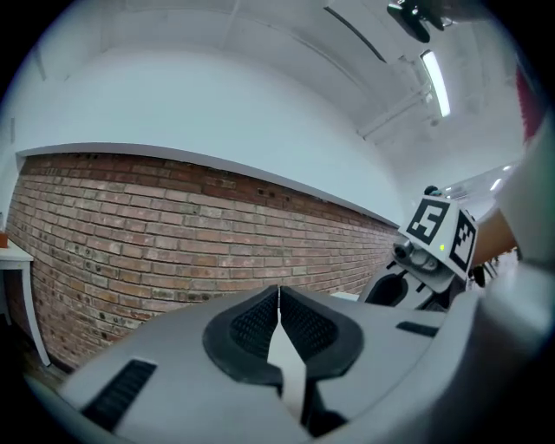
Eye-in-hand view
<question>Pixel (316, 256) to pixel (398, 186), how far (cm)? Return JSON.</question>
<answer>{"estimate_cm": 339.0}</answer>
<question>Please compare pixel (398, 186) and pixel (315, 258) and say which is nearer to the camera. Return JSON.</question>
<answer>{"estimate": "pixel (315, 258)"}</answer>
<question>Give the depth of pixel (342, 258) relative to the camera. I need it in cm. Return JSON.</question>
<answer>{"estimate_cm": 107.1}</answer>
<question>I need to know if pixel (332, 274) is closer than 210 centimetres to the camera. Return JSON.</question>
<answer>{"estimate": true}</answer>
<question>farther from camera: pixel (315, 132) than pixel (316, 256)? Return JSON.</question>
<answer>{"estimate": true}</answer>
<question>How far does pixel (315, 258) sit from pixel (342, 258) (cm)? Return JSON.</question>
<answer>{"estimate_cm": 33.8}</answer>
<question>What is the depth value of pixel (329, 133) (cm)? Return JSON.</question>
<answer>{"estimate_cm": 122.7}</answer>
